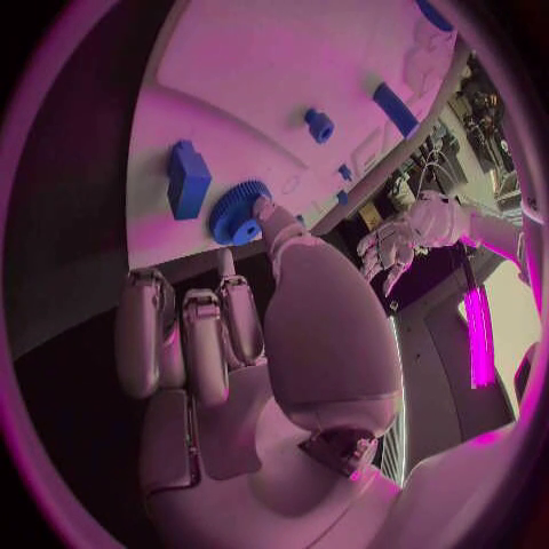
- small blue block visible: yes
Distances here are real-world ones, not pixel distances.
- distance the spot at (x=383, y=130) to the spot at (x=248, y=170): 21 cm
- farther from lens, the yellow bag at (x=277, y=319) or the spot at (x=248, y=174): yellow bag not found
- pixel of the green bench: not found
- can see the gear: yes
